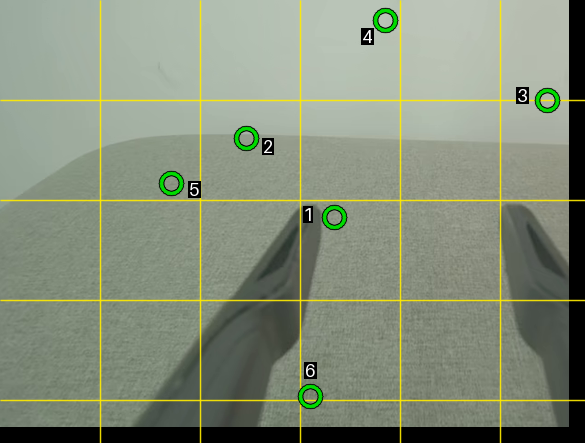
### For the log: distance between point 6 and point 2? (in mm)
337

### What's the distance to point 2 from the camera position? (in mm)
501

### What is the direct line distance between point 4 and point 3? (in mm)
250

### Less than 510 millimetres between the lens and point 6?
Yes

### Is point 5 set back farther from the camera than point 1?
Yes

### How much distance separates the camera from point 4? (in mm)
558

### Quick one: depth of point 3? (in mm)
547

